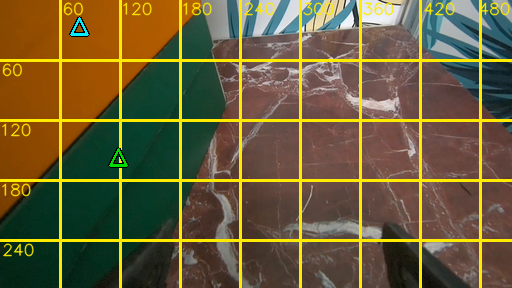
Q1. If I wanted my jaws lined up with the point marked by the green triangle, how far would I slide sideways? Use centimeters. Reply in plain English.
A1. With respect to the gripper tips, the lateral displacement of the point marked by the green triangle is 9.1cm left.

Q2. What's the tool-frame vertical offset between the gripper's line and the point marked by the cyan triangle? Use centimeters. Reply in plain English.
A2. Relative to where the jaws point in the wrist view, the point marked by the cyan triangle is 7.8cm up.

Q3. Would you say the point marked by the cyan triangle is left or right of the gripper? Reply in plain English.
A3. To reach the point marked by the cyan triangle, the hand has to go left.

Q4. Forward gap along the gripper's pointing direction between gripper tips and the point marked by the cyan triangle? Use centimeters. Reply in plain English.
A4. The fingertips would draw level with the point marked by the cyan triangle after a forward move of 3.8cm.

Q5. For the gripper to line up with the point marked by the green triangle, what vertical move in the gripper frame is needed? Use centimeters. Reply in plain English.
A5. On the wrist cam picture, the point marked by the green triangle is away from where the fingers aim, vertically, by 1.3cm up.

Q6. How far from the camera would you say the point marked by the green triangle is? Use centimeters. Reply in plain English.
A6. In camera coordinates, the point marked by the green triangle has a depth of 12.1cm.

